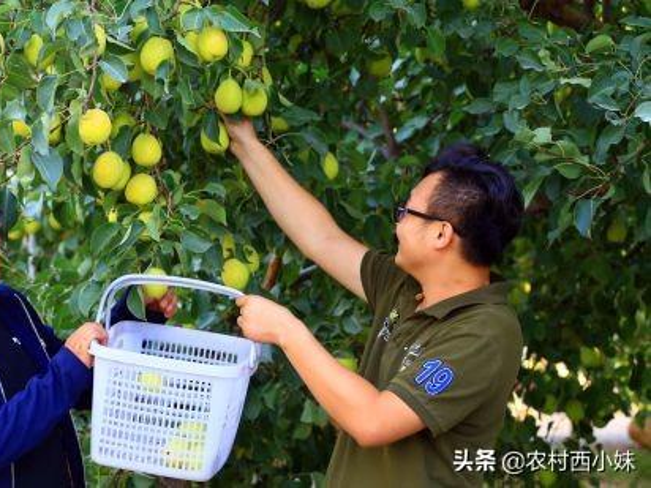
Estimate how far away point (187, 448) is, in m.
2.166
